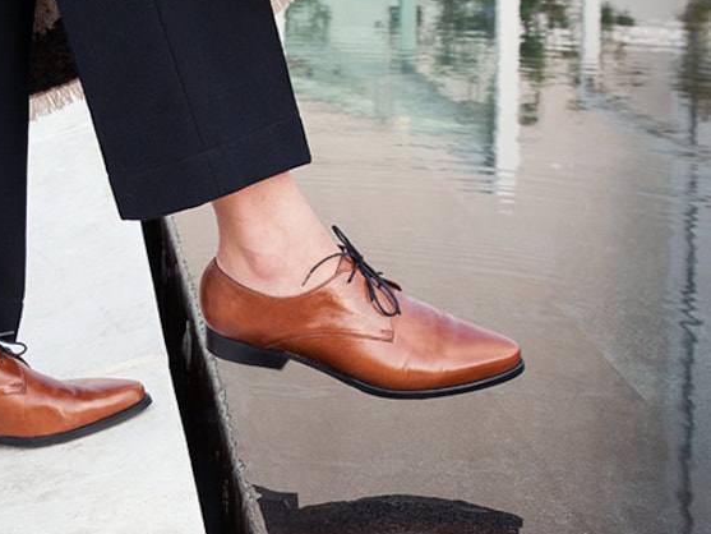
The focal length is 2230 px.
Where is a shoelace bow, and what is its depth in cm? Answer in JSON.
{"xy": [366, 275], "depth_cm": 181.7}
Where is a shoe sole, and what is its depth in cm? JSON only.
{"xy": [284, 358], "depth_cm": 184.6}
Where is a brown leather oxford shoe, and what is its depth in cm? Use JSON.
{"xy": [356, 332], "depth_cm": 180.7}
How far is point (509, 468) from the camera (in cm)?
173.6
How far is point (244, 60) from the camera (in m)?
1.703
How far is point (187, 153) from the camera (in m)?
1.688
